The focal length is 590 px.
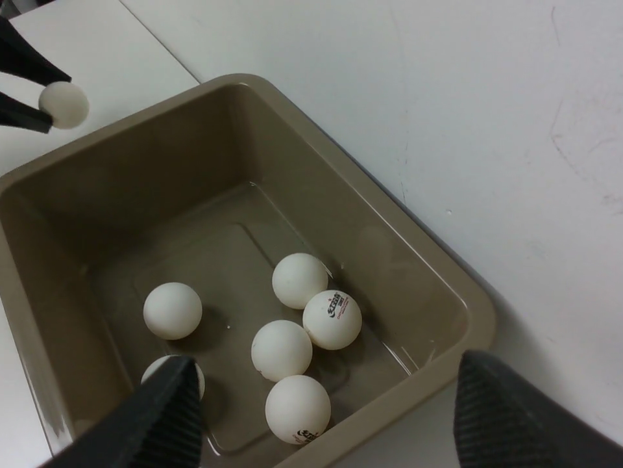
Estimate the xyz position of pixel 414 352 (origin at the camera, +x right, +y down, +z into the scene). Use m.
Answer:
(0.066, 0.076, 0.375)

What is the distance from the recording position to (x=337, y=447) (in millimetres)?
273

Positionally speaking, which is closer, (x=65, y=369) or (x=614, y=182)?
(x=614, y=182)

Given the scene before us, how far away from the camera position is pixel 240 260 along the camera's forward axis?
46.2 cm

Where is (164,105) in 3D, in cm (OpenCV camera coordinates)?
(-11.1, -9.7, 44.6)

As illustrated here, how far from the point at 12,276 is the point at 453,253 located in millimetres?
265

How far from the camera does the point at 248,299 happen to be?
0.437 m

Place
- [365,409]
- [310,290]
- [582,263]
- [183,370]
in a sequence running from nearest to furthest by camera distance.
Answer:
[183,370], [582,263], [365,409], [310,290]

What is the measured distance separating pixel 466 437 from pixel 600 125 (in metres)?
0.147

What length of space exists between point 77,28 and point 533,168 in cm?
65.0

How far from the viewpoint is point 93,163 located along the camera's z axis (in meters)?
0.429

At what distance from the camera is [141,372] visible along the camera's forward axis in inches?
16.00

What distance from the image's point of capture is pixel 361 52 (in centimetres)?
32.4

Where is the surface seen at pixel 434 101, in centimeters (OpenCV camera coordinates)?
(6.0, -6.4, 28.8)

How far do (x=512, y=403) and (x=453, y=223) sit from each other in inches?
9.65

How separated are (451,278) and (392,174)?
8.1 cm

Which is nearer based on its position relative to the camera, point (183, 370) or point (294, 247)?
point (183, 370)

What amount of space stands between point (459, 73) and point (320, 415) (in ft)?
0.666

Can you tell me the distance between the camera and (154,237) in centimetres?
48.8

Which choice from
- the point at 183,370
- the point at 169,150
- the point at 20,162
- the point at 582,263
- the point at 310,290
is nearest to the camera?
the point at 183,370

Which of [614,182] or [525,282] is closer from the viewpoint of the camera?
[614,182]

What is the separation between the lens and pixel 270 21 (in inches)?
15.84

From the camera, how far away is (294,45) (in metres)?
0.391
